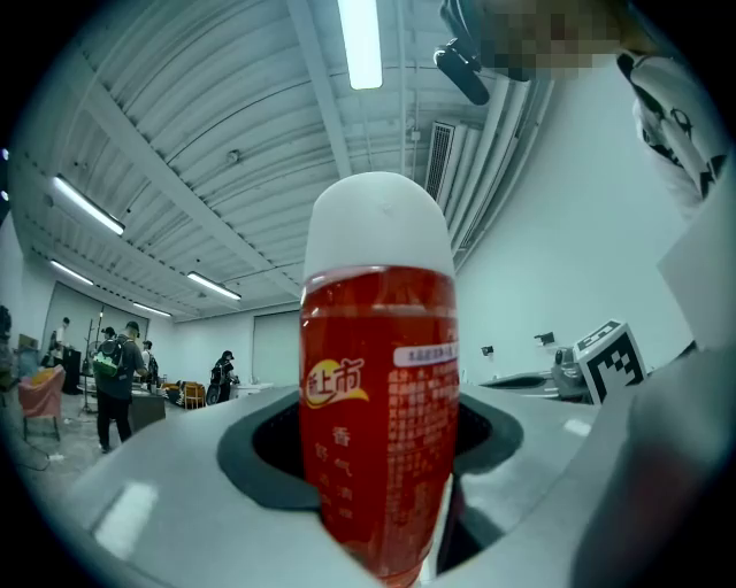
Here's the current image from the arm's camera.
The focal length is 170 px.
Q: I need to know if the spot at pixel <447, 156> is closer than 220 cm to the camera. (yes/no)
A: Yes.
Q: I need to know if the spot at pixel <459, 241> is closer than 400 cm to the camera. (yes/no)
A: Yes.
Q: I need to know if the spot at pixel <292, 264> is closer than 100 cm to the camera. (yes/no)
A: No.
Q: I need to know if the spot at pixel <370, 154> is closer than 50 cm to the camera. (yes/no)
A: No.
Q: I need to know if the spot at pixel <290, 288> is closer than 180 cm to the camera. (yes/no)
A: No.
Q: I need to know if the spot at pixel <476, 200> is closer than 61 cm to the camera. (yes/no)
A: No.
